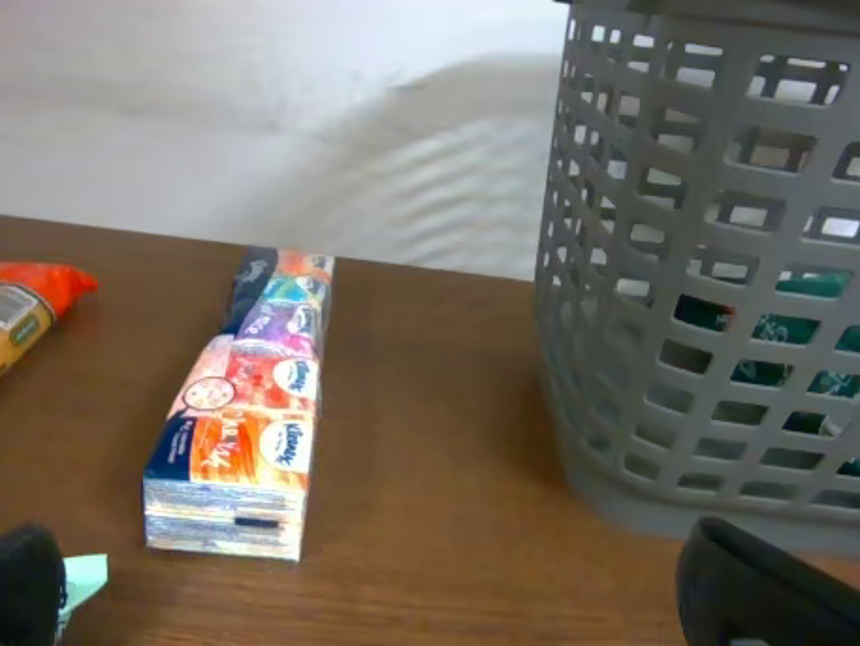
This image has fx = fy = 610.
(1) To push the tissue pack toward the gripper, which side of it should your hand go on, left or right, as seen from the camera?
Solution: Left
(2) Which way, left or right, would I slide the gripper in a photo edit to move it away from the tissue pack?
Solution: Right
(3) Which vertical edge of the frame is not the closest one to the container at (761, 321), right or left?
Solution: Left
